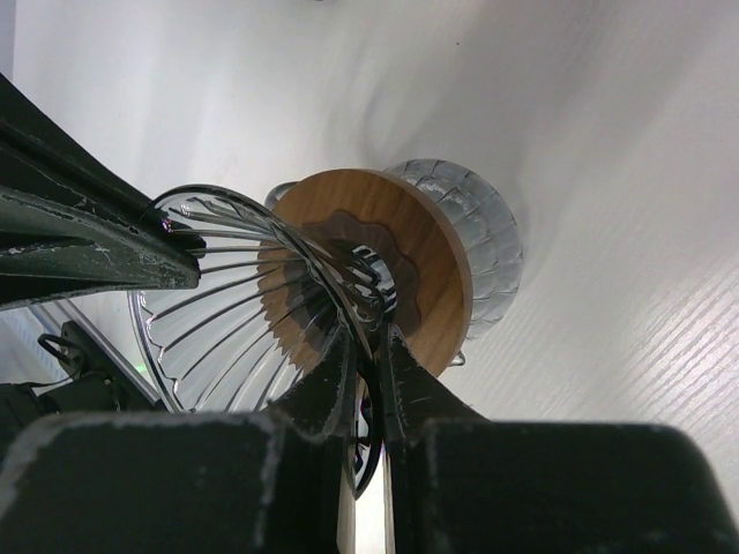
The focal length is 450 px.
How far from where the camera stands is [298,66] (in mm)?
298

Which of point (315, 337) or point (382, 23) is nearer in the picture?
point (315, 337)

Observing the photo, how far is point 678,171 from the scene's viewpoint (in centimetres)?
20.9

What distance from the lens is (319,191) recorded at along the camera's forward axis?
0.186 m

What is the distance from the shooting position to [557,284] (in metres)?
0.247

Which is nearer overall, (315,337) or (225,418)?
(225,418)

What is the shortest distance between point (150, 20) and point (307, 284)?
1.027 ft

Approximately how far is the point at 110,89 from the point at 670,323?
46.4cm

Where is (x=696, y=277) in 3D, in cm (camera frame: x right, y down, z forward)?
(15.5, -0.1, 21.4)

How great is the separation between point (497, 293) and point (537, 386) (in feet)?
0.206

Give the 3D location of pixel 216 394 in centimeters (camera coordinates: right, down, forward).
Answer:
(-6.1, 4.4, 17.3)

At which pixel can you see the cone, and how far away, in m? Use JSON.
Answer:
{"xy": [231, 312], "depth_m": 0.177}

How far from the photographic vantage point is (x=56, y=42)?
42.3cm

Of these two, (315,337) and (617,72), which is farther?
(617,72)

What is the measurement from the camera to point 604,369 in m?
0.244

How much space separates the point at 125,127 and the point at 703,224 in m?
0.437

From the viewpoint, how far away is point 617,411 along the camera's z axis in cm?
24.5

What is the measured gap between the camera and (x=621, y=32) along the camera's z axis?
20.8cm
